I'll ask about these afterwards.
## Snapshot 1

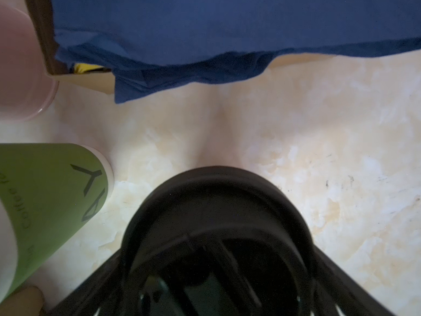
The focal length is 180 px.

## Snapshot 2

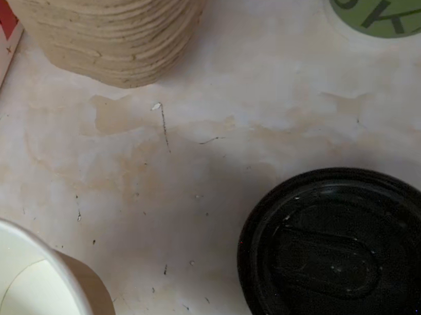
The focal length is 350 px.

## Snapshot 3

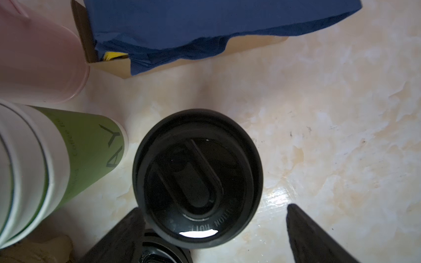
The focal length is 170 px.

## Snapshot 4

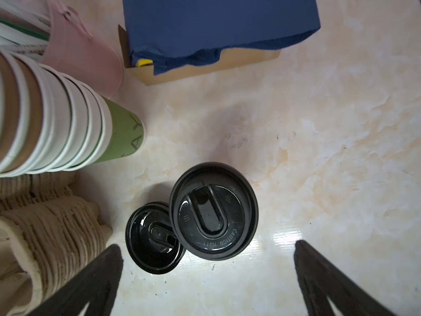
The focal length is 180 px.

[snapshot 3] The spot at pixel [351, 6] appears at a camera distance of 114 mm.
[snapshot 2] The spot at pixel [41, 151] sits 236 mm from the camera.
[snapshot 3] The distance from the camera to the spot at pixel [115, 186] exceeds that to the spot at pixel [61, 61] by 42 mm.
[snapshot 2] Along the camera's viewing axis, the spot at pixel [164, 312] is 219 mm out.
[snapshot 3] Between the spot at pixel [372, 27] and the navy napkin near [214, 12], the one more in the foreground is the navy napkin near [214, 12].
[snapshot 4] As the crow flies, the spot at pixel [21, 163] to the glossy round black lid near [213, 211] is 148 mm.
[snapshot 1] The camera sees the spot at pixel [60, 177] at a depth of 120 mm.
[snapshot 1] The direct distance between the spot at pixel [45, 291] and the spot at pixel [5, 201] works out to 178 mm.
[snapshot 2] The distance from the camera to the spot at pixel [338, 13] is 250 mm.
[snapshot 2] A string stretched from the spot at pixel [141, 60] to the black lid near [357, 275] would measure 154 mm.
